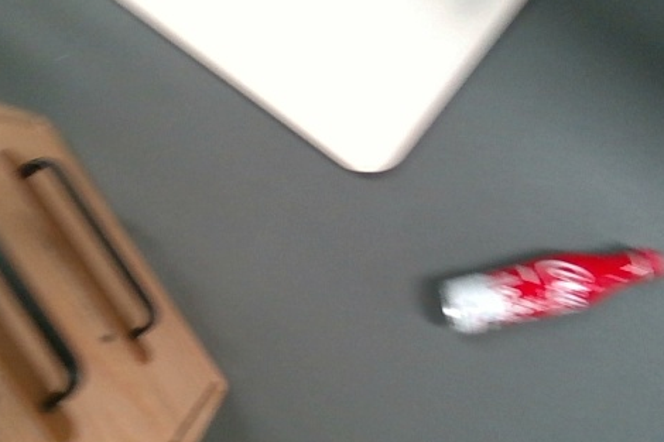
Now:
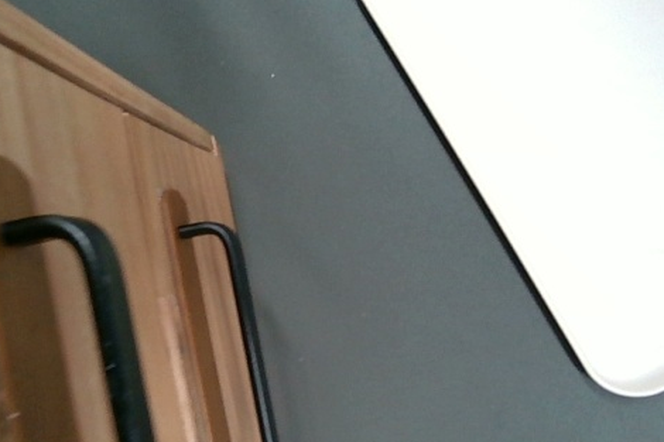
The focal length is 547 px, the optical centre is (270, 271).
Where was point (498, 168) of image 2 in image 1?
[238, 55]
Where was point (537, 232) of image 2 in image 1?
[282, 87]
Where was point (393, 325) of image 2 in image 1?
[219, 193]
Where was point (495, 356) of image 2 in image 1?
[293, 184]
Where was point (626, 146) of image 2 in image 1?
[312, 4]
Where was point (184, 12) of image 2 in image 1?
out of view
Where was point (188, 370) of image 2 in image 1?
[59, 253]
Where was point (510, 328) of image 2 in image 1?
[294, 160]
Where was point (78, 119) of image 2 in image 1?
out of view
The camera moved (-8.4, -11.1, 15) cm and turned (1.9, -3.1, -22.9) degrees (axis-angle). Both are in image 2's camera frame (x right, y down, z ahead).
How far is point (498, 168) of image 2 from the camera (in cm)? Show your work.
In image 1: (238, 55)
Lens distortion: small
With the camera's turn undone = (238, 55) rotated by (-1.9, 3.1, 22.9) degrees = (349, 85)
Parallax in x = 349 - 498 = -149 px
Pixels from centre = 349 - 270 = 79 px
Depth = (focal length × move right - pixels from centre × move ahead) / parallax = (547 × (-8.4) - 79 × 15) / (-149) = (-4594.8 - 1185) / (-149) = -5779.8 / (-149) = 38.8 cm
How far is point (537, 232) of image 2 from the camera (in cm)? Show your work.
In image 1: (282, 87)
Lens distortion: small
With the camera's turn undone = (282, 87) rotated by (-1.9, 3.1, 22.9) degrees = (378, 130)
Parallax in x = 378 - 537 = -159 px
Pixels from centre = 378 - 270 = 108 px
Depth = (focal length × move right - pixels from centre × move ahead) / parallax = (547 × (-8.4) - 108 × 15) / (-159) = (-4594.8 - 1620) / (-159) = -6214.8 / (-159) = 39.1 cm
